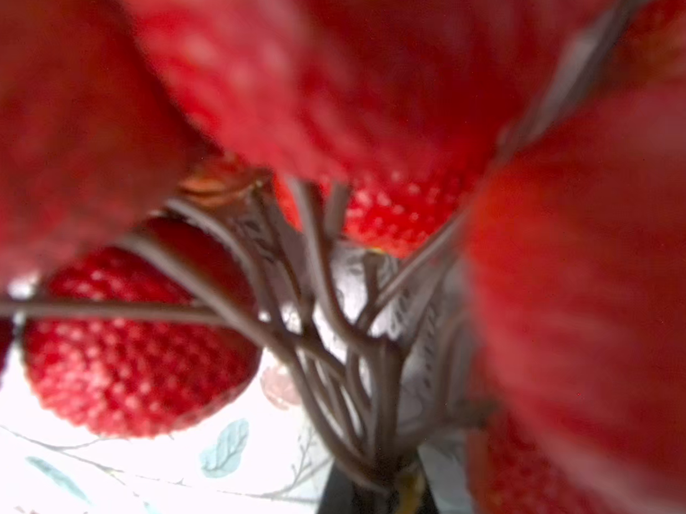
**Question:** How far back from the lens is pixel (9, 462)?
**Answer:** 5.2 in

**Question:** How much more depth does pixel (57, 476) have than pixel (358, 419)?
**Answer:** 1.5 in

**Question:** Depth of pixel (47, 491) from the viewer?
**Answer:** 5.1 in

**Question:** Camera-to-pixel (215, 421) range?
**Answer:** 4.4 in

